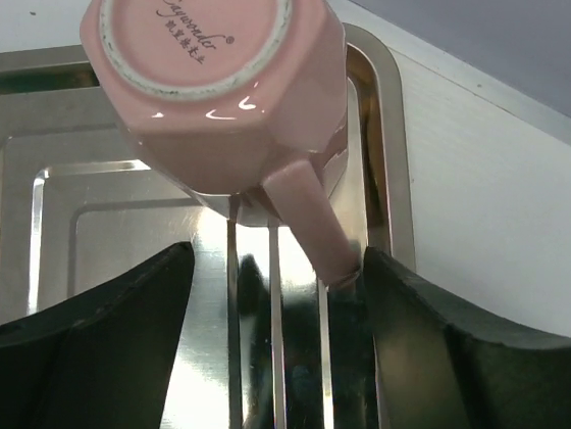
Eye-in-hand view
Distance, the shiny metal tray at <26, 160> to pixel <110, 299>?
They're about 17.4 centimetres apart.

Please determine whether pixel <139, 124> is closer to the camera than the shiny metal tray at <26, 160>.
Yes

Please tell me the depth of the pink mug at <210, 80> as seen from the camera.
It's roughly 9.3 centimetres from the lens.

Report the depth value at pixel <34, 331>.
Roughly 7.1 centimetres from the viewpoint.

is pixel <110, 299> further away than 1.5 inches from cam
Yes

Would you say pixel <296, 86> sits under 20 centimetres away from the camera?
Yes

